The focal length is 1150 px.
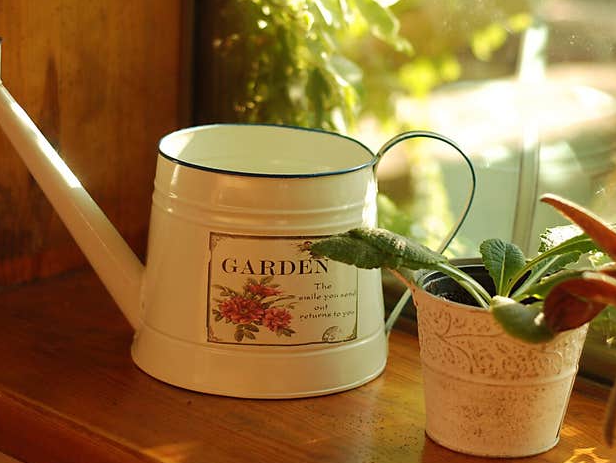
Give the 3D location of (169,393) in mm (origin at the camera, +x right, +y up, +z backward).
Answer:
(-115, -135, -957)

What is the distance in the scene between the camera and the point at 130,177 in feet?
4.04

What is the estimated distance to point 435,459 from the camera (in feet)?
2.87

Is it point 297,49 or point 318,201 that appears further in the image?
point 297,49

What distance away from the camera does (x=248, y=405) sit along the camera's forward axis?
941mm

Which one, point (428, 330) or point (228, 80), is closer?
point (428, 330)

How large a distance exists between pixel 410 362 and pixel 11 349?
1.18 feet

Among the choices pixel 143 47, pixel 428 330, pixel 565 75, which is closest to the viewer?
pixel 428 330

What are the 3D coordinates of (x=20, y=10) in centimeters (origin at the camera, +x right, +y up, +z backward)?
(-27, 20, -107)

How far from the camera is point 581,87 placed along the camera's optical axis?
1.01 meters

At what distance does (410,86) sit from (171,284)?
339 mm

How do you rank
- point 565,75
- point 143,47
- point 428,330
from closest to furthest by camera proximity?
point 428,330, point 565,75, point 143,47

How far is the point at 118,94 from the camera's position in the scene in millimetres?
1193

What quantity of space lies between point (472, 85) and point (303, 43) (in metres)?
0.20

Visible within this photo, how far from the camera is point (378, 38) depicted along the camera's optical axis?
1.15 metres

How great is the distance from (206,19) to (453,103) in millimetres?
305

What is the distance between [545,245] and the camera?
88cm

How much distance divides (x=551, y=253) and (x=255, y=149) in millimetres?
325

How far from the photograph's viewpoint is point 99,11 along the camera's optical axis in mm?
1147

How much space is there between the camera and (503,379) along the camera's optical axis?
0.83m

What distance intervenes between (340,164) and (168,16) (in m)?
0.32

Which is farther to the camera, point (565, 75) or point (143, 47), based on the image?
point (143, 47)

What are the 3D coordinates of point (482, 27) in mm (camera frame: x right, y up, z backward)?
(162, 189, -1059)
